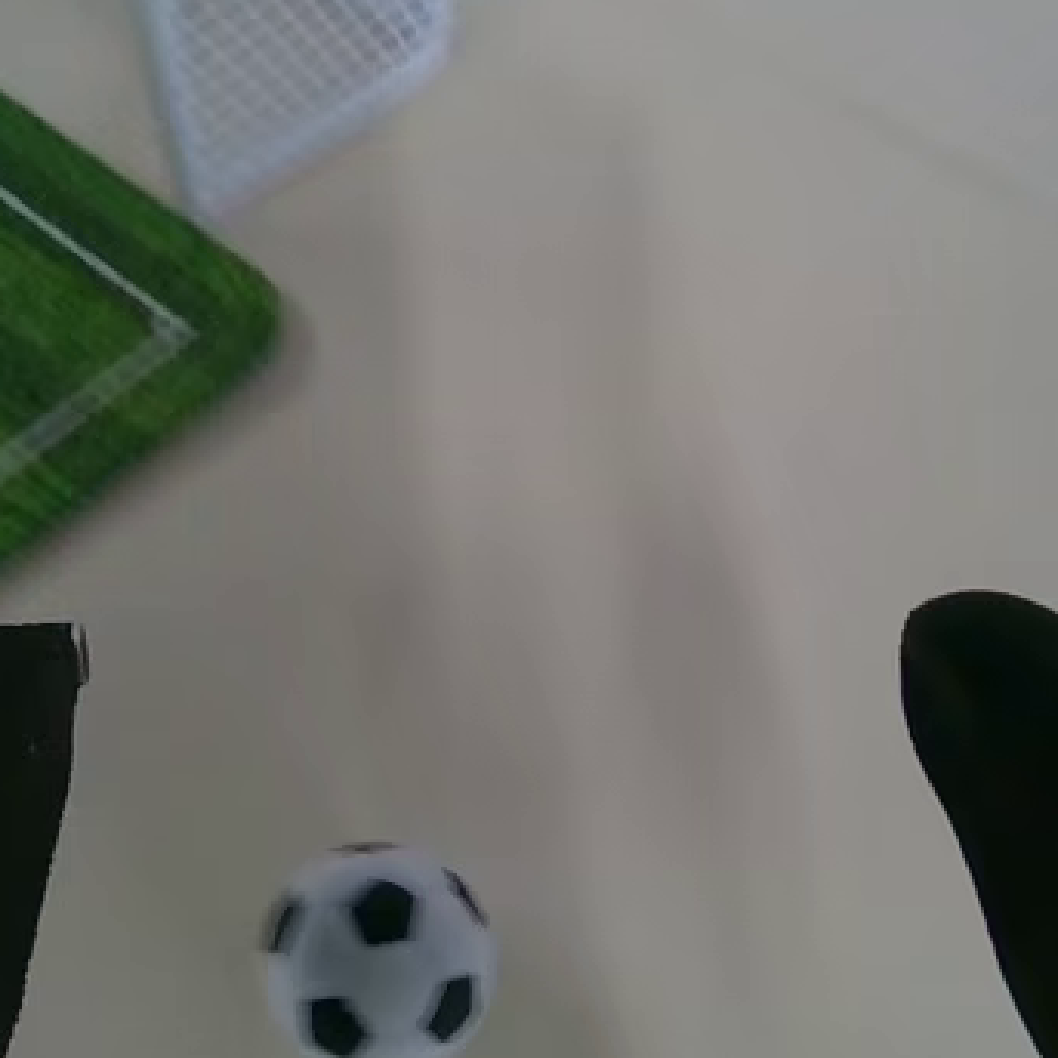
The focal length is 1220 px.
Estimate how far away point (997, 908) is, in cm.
8.7
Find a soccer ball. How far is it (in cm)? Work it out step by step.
Pixel: (380, 945)
Edge pixels: (294, 877), (462, 1045)
Apparent size = sqrt((462 - 294)^2 + (1045 - 877)^2) = 238 px
Actual size: about 2.2 cm
Depth = focal length * actual size / apparent size = 1220 * 2.2 / 238 = 11.3 cm
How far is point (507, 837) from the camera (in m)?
0.141
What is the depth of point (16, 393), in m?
0.173
